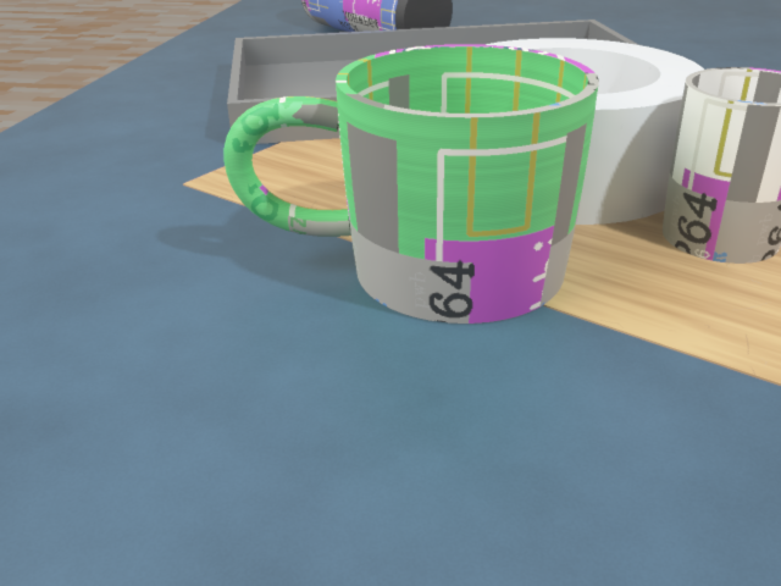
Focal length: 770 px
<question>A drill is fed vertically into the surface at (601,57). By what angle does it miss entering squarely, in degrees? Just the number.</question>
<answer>89</answer>
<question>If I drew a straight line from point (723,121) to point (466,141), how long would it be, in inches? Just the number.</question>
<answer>4</answer>
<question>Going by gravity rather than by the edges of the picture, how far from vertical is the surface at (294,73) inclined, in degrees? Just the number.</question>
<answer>90</answer>
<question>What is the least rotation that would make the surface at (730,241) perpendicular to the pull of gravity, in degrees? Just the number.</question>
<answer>87</answer>
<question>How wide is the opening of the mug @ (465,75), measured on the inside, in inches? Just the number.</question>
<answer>3</answer>
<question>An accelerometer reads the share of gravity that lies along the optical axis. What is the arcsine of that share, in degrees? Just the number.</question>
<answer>31</answer>
